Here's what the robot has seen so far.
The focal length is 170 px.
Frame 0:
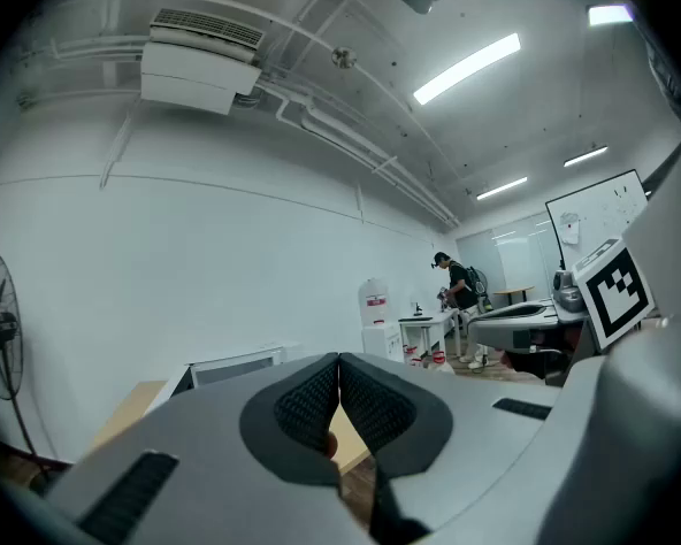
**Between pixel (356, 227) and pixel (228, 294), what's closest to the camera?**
Pixel (228, 294).

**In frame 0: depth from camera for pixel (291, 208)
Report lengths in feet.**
5.1 feet.

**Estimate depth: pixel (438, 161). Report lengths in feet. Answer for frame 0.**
10.7 feet.

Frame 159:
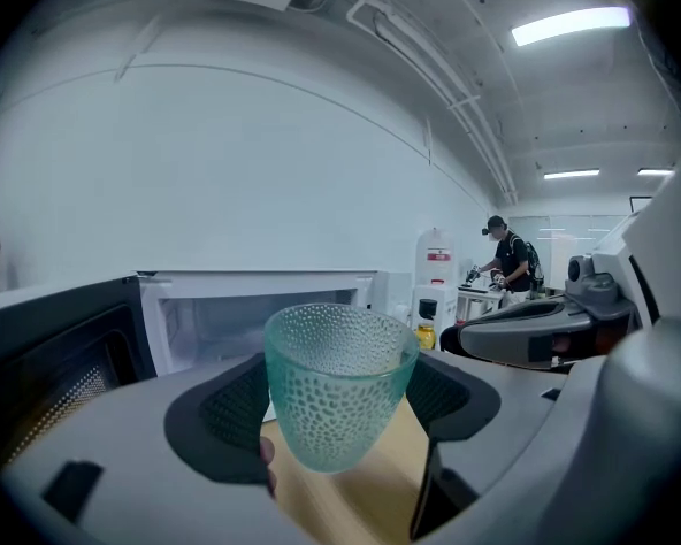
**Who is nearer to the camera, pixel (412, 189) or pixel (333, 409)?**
Pixel (333, 409).

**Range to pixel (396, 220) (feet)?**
4.2 feet.

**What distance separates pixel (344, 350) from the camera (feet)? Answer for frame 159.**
0.3 feet.

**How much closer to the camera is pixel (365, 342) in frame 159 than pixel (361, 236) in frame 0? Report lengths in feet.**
6.7 feet.

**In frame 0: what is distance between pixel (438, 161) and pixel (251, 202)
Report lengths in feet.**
13.3 feet.

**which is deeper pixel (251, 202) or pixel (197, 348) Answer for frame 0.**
Pixel (251, 202).

